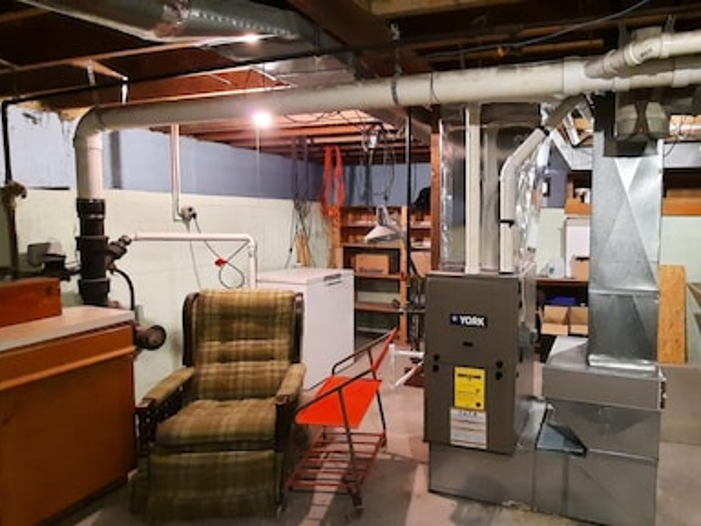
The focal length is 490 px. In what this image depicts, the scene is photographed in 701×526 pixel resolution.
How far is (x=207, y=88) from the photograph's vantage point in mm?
2962

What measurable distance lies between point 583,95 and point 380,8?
0.92 metres

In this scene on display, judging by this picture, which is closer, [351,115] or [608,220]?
[608,220]

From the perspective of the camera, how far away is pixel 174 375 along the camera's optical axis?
9.45 feet

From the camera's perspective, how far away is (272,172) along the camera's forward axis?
5746 millimetres

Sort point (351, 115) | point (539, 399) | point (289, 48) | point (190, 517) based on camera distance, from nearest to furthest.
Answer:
point (289, 48), point (190, 517), point (539, 399), point (351, 115)

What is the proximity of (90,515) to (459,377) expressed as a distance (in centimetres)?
186

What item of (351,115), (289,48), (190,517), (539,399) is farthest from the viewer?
(351,115)

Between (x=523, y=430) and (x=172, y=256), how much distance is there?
2.72 m

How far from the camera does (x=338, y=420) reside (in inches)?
93.8

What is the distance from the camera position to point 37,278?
9.09ft

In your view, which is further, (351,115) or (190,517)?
(351,115)

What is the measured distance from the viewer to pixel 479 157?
2348 mm

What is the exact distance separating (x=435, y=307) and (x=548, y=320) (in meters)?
2.65

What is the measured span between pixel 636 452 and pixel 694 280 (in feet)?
10.5

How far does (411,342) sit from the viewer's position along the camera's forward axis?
4.47m

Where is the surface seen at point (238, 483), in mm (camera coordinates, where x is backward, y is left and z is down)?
(-2423, 496, 1021)

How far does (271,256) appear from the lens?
194 inches

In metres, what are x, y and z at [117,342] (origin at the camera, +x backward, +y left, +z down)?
(-2.73, 1.13, 0.40)

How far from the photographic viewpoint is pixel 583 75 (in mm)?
1755

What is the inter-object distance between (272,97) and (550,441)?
7.03ft

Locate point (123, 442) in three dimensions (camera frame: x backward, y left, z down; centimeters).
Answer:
(-277, 112, 92)

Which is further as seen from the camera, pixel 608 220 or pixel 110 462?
pixel 110 462
